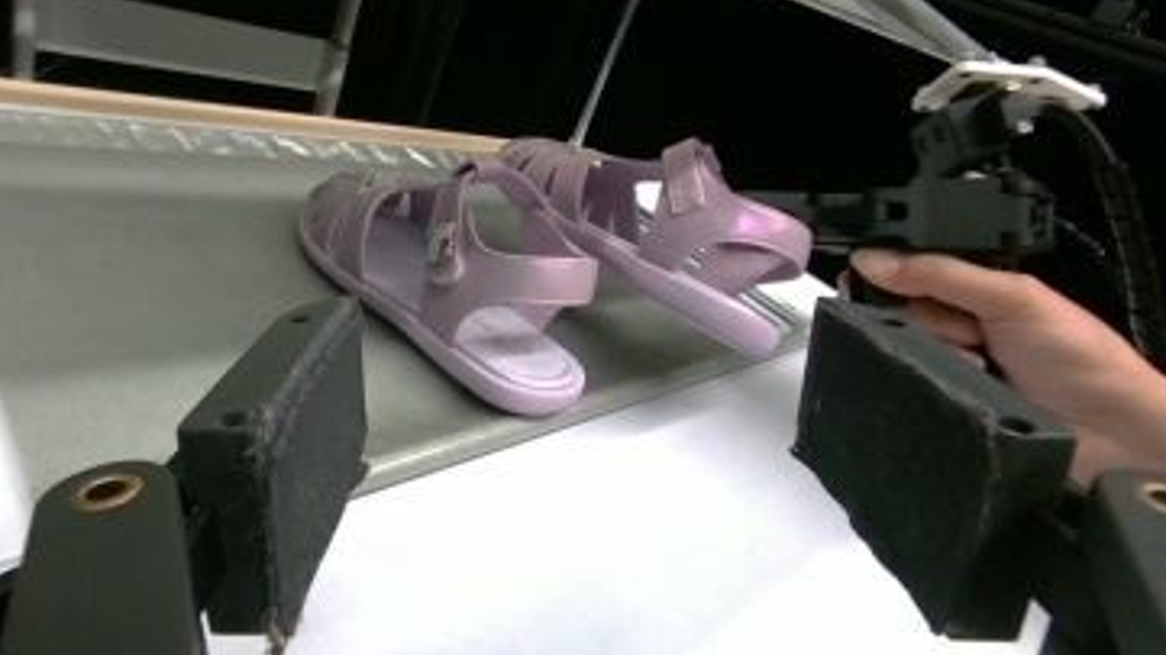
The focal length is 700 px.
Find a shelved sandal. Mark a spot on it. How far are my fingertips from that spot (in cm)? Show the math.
Where the fingertips would meet: pixel (583, 343), depth ~ 11.4 cm
Shelved sandal: pixel (473, 298), depth ~ 26.1 cm
Ahead = object depth - fingertip depth = 26.1 - 11.4 = 14.7 cm
Right of the fingertips ~ -2.8 cm
Down from the fingertips ~ -0.7 cm
Straight-line distance = sqrt(ahead**2 + right**2 + down**2) = sqrt(14.7**2 + (-2.8)**2 + (-0.7)**2) = 15.0 cm
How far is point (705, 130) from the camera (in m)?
1.493
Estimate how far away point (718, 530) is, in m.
0.267
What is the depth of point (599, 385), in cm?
31.7
